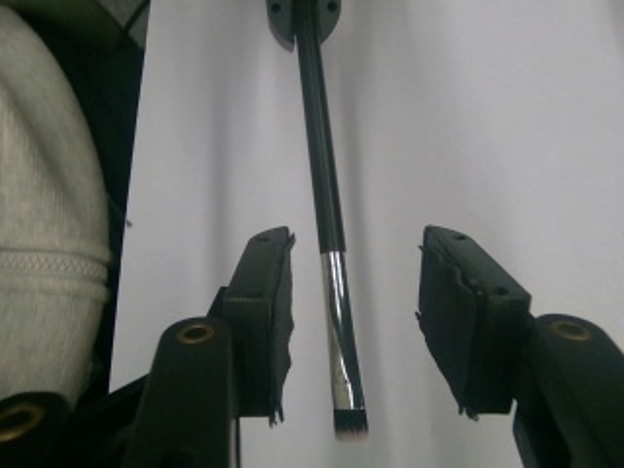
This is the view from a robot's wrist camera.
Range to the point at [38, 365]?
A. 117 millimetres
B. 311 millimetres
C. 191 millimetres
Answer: C
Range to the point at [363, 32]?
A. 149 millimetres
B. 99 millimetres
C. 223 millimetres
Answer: C
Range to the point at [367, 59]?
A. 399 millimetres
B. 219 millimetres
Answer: B
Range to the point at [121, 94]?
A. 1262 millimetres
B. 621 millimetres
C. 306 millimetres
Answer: C
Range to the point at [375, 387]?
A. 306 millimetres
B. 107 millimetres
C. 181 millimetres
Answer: C
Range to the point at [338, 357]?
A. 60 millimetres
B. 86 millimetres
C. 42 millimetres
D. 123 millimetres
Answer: D
